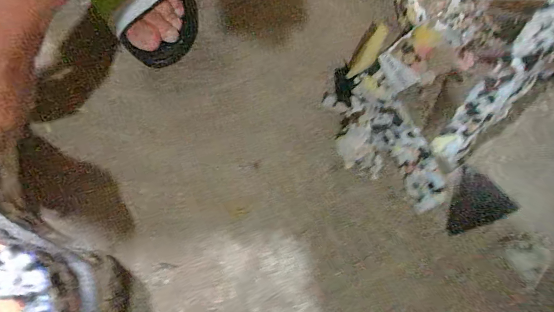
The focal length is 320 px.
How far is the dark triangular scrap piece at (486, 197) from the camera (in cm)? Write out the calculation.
Endpoints: (448, 208), (518, 208)
Real size ≈ 7.5 cm
Apparent size = 518 - 448 = 70 px
Depth = focal length · real size / apparent size = 320 · 7.5 / 70 = 34.3 cm
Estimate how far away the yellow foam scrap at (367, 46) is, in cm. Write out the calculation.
Endpoints: (382, 21), (349, 78)
Real size ≈ 8.0 cm
Apparent size = √((382 - 349)² + (78 - 21)²) = 66 px
Depth = focal length · real size / apparent size = 320 · 8.0 / 66 = 38.8 cm
